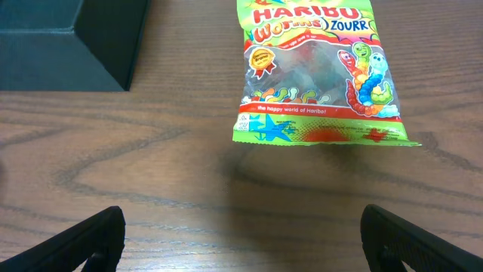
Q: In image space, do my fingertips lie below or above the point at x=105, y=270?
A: above
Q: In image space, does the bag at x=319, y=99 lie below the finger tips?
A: no
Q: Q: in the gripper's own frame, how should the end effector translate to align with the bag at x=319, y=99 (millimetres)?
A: right by 63 mm, then up by 16 mm
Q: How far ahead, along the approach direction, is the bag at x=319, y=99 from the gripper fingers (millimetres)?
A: ~118 mm
